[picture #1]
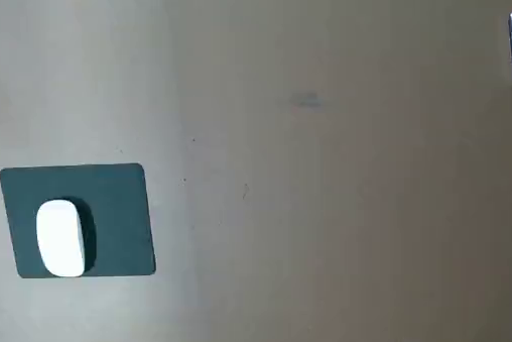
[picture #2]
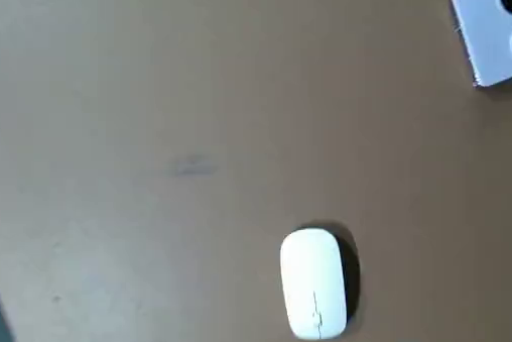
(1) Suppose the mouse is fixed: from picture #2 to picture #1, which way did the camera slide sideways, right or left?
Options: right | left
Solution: right
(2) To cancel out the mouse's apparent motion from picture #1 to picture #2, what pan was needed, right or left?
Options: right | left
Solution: right
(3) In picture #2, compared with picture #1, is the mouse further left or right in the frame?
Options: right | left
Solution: right
